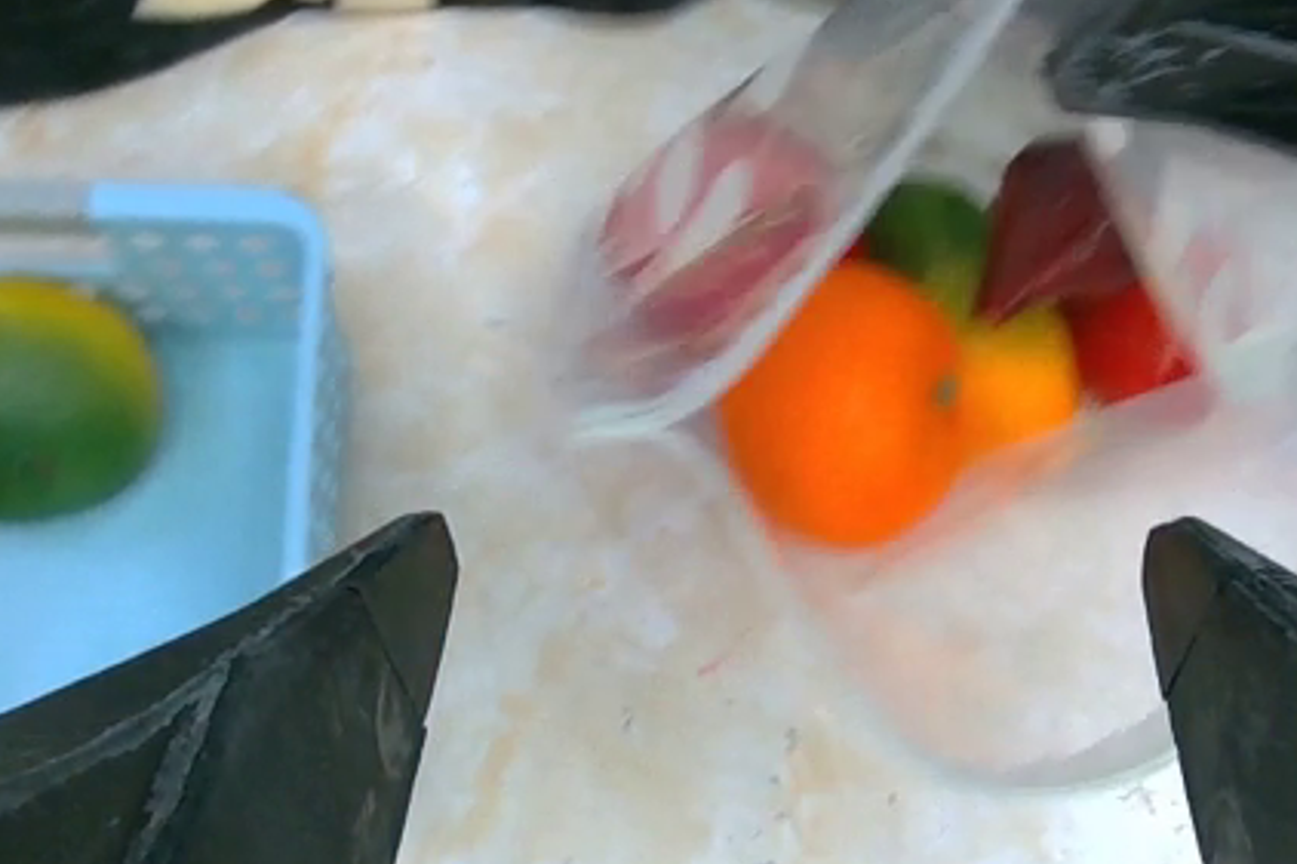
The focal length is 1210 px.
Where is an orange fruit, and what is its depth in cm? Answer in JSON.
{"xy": [852, 401], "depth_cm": 28.4}
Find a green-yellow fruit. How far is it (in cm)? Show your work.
Location: (4, 395)
Opposite edges: (9, 278), (9, 521)
Span in pixels = 521 - 278 = 243 px
True span ≈ 7.0 cm
Depth = focal length · true span / span in pixels = 1210 · 7.0 / 243 = 34.9 cm
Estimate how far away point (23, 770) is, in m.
0.075
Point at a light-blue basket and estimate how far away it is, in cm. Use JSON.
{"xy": [256, 471], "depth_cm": 39.0}
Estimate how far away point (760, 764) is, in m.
0.387
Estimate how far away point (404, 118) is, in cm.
44.5
